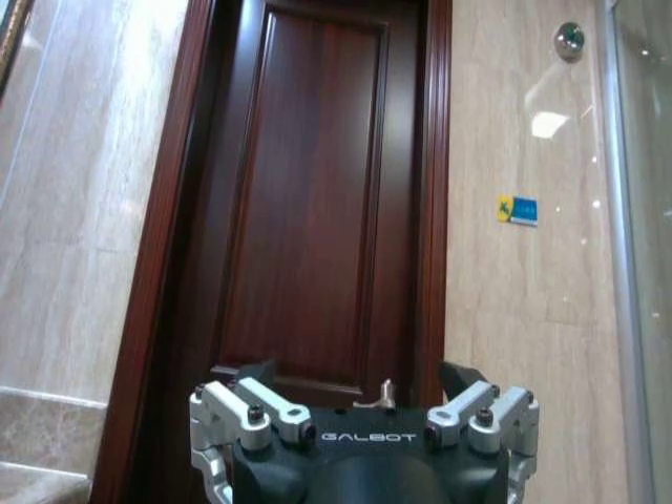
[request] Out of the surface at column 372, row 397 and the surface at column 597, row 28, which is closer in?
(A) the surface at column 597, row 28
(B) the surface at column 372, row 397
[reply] (B) the surface at column 372, row 397
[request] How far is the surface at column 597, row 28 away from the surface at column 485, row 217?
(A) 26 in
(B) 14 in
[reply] (A) 26 in
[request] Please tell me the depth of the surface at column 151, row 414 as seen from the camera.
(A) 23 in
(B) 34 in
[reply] (B) 34 in
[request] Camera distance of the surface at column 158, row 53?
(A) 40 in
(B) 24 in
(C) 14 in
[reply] (A) 40 in
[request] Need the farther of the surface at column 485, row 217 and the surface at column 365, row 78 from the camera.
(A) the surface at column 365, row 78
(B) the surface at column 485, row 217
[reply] (A) the surface at column 365, row 78
